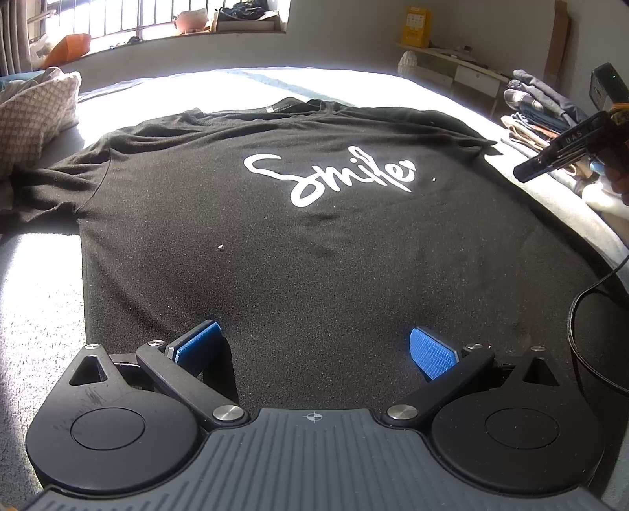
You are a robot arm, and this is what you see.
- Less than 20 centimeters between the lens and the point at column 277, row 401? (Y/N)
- Y
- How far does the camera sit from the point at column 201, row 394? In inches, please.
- 2.7 inches
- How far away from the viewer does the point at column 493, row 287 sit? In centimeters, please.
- 18.1 centimeters
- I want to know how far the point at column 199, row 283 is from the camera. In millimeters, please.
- 151 millimeters
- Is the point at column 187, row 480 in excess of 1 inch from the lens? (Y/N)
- Y
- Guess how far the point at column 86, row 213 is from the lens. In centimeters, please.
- 17.3 centimeters
